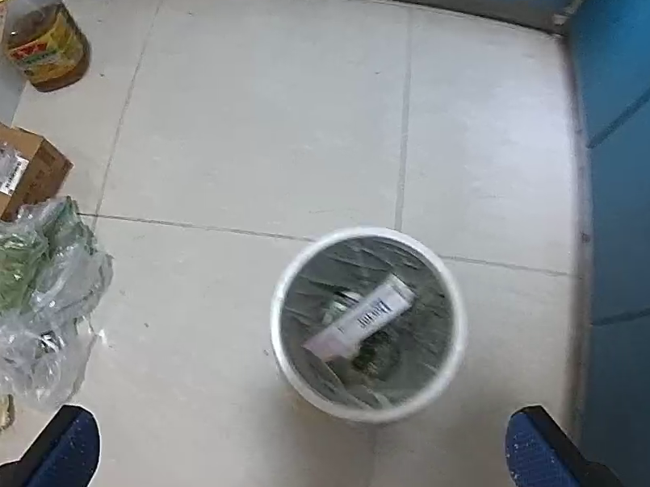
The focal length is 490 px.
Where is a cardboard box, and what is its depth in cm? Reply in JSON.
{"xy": [20, 181], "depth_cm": 81.2}
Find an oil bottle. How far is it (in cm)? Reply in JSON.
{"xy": [42, 28], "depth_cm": 82.8}
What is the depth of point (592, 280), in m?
0.773
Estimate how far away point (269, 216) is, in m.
0.921
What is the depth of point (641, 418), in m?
0.549
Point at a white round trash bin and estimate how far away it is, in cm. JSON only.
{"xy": [296, 363], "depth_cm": 64.5}
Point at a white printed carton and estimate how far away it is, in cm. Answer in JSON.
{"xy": [361, 318], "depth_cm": 75.4}
